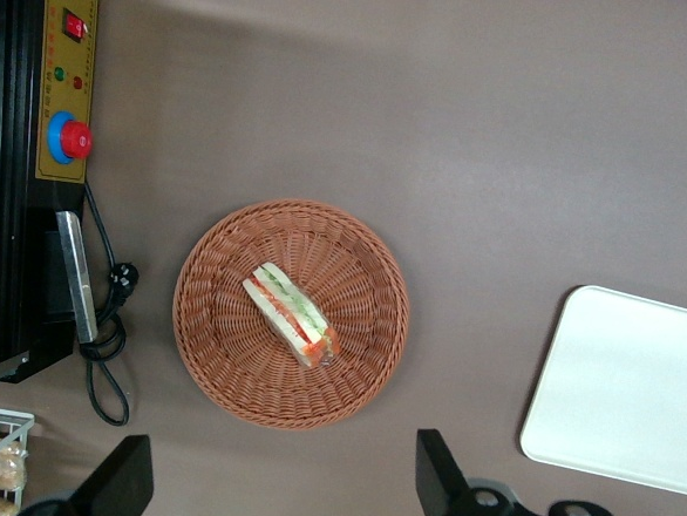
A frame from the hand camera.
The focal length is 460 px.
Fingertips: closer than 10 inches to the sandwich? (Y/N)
N
